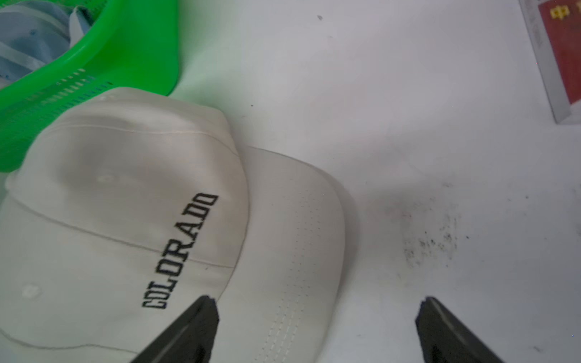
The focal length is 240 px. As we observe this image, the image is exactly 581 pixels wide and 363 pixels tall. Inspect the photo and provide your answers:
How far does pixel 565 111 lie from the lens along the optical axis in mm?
139

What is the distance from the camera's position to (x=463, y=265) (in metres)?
0.150

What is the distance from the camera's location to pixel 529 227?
0.464 ft

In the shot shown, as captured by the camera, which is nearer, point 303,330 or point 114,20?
point 303,330

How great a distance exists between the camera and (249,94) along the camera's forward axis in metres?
0.255

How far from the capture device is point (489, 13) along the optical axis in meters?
0.184

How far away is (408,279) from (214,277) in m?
0.136

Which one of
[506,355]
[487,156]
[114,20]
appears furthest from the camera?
[114,20]

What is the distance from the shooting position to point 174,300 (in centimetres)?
16.9

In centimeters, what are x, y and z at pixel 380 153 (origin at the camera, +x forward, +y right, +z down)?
(18.8, 7.3, -2.1)

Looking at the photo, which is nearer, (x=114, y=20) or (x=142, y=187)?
(x=142, y=187)

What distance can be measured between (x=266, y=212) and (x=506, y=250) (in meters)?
0.172

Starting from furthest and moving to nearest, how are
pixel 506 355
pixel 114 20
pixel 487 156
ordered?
pixel 114 20
pixel 487 156
pixel 506 355

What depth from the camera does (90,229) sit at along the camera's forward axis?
145 millimetres

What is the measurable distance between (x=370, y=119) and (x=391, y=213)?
0.077 metres

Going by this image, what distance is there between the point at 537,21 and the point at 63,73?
366mm

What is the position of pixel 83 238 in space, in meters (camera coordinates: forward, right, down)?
(0.145, -0.112, 0.029)

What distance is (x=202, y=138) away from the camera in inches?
7.27

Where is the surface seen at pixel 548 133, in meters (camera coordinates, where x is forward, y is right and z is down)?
(0.149, 0.177, -0.030)

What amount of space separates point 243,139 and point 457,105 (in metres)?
0.189

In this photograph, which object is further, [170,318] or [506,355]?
[170,318]

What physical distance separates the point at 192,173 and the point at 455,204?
186 millimetres

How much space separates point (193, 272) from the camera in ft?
0.559
